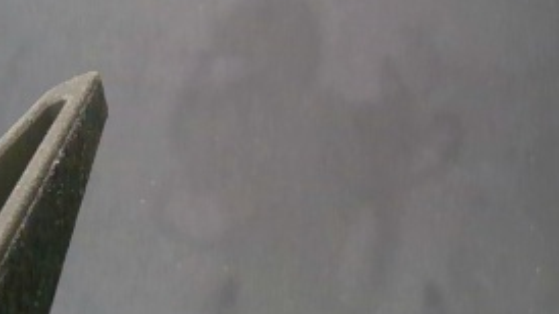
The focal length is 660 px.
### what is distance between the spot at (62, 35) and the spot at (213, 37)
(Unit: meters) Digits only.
0.089

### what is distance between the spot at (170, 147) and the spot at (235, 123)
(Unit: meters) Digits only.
0.039

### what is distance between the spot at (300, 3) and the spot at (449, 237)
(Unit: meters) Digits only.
0.159

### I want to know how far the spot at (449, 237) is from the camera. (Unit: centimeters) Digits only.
35.3

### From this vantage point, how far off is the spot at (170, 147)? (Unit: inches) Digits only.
14.7

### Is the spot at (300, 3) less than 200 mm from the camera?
no

